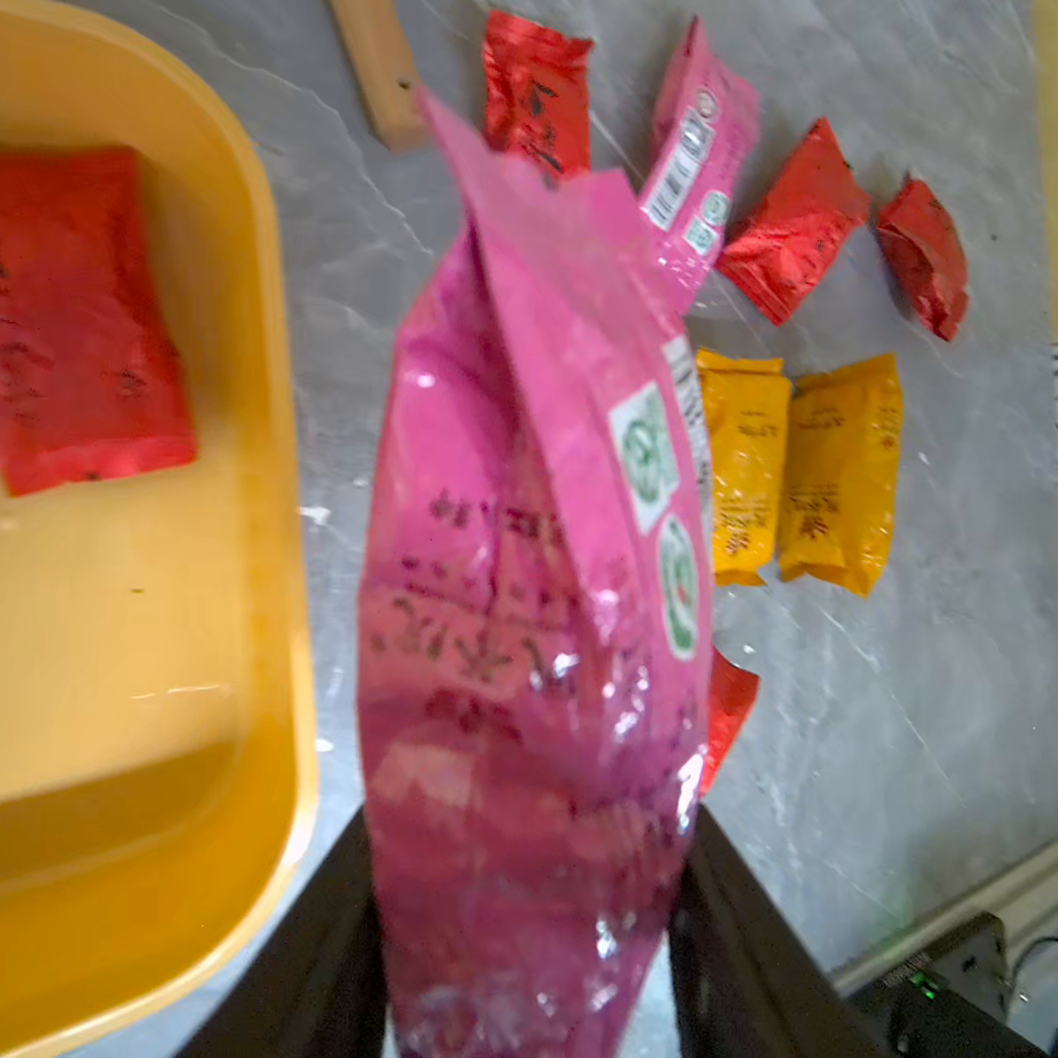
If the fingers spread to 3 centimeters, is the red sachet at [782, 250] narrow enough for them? No.
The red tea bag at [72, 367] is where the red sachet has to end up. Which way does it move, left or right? Left.
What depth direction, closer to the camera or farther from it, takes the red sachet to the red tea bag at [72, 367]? Closer.
